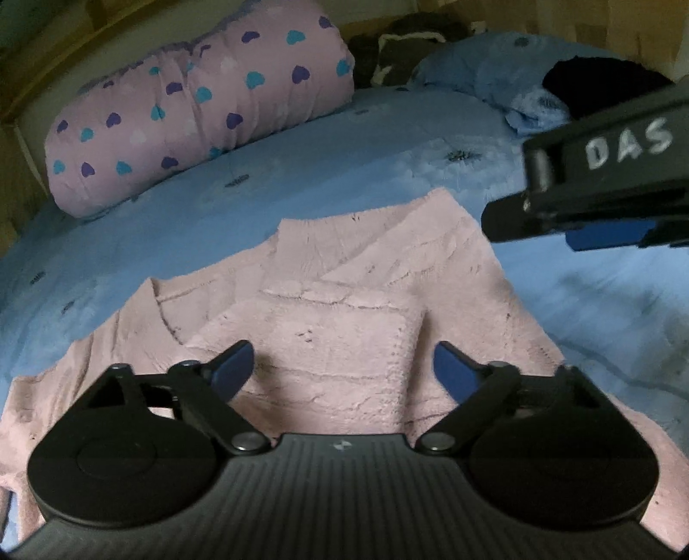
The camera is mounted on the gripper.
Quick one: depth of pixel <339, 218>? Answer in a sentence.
Pixel <339, 218> is at a depth of 304 mm.
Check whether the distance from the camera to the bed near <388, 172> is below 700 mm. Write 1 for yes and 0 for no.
1
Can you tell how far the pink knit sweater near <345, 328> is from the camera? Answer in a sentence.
The depth of the pink knit sweater near <345, 328> is 165 mm.
